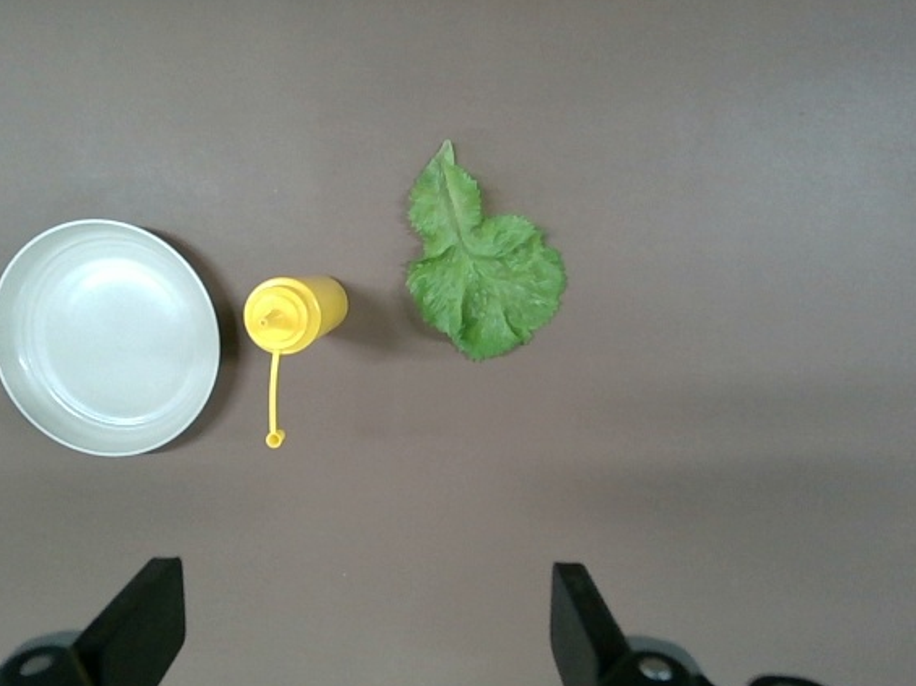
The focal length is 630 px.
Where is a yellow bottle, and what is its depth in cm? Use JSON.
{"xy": [289, 312], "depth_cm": 37.5}
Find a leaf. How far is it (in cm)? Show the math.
Pixel: (487, 279)
Endpoints: (410, 204), (536, 328)
Span in pixels = sqrt((536 - 410)**2 + (328 - 204)**2) = 177 px
Real span ~ 14.2 cm
Depth = focal length * real span / span in pixels = 630 * 14.2 / 177 = 50.5 cm
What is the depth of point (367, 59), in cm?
49.4
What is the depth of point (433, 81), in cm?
49.3
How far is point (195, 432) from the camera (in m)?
0.549
